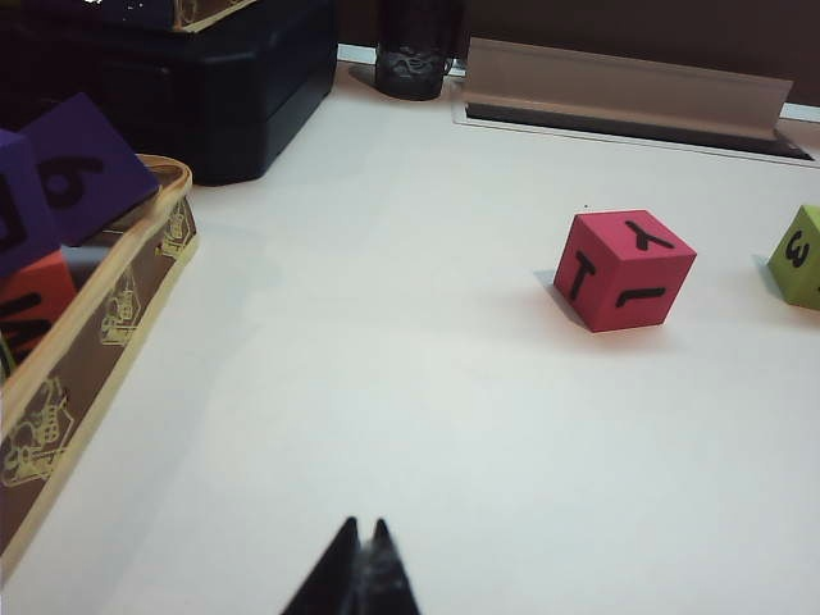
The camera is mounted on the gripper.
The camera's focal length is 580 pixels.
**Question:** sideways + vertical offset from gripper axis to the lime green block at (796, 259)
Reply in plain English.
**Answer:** Shift 25.6 centimeters to the right and 8.0 centimeters down.

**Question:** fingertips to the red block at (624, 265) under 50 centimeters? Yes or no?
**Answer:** yes

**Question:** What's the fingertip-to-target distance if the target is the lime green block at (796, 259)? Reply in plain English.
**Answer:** Close to 39.8 centimeters.

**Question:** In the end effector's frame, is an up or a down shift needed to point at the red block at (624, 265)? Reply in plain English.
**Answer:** For pointing at the red block at (624, 265), the required vertical shift in the gripper frame is down.

